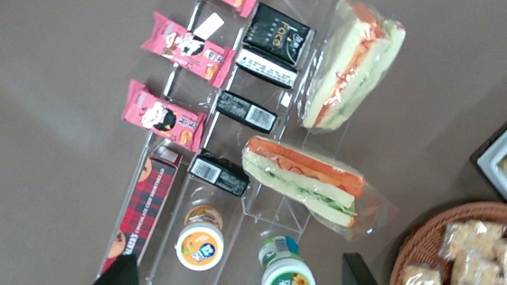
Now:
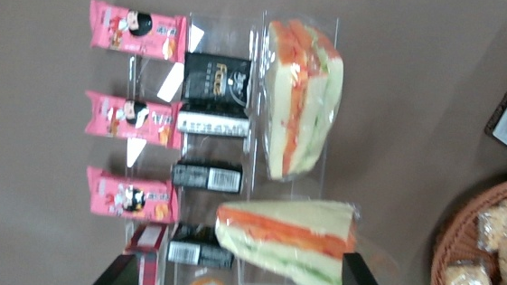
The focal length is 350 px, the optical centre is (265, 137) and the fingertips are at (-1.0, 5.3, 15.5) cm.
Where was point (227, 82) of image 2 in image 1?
[286, 39]
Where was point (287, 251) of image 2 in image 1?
[307, 181]
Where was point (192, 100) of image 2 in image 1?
[252, 44]
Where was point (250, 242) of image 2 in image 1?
[275, 170]
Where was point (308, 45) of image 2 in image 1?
[376, 18]
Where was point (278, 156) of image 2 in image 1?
[318, 105]
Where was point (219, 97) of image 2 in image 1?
[275, 48]
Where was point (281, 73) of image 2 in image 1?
[357, 27]
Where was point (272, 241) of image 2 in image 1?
[295, 171]
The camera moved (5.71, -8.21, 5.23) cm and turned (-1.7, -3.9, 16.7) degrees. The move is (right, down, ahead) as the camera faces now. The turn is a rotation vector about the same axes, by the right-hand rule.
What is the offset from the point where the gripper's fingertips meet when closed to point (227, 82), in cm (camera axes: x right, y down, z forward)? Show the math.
Same point in image 1: (286, 39)
Lens distortion: small
Corrected for the turn = (286, 39) rotated by (1.7, 3.9, -16.7) degrees = (279, 22)
Shift in y = 22 - 82 = -60 px
Pixels from centre = 22 - 137 = -115 px
Depth = (focal length * move down - pixels from centre * move ahead) / shift = (350 * (-8.21) - (-115) * 5.23) / (-60) = (-2873.5 - (-601.45)) / (-60) = -2272.05 / (-60) = 37.9 cm
Right of the camera = (x - centre x) * depth / focal length = (227 - 265) * 37.9 / 350 = -4.1 cm
Down from the camera = (y - centre y) * depth / focal length = (82 - 137) * 37.9 / 350 = -6.0 cm
Offset = (right, down, depth) - fingertips = (-4.1, -6.0, 37.9) - (-1.0, 5.3, 15.5) = (-3.1, -11.3, 22.4) cm
Would the fingertips close on that exact spot? no
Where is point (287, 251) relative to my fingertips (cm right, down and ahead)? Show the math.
Same point in image 1: (307, 181)
Lens distortion: small
Corrected for the turn = (307, 181) rotated by (1.7, 3.9, -16.7) degrees = (340, 154)
Shift in y = 154 - 251 = -97 px
Pixels from centre = 154 - 137 = 17 px
Depth = (focal length * move down - pixels from centre * move ahead) / shift = (350 * (-8.21) - 17 * 5.23) / (-97) = (-2873.5 - 88.91) / (-97) = -2962.41 / (-97) = 30.5 cm
Right of the camera = (x - centre x) * depth / focal length = (287 - 265) * 30.5 / 350 = 1.9 cm
Down from the camera = (y - centre y) * depth / focal length = (251 - 137) * 30.5 / 350 = 9.9 cm
Offset = (right, down, depth) - fingertips = (1.9, 9.9, 30.5) - (-1.0, 5.3, 15.5) = (2.9, 4.6, 15.0) cm
Would the fingertips close on that exact spot? no
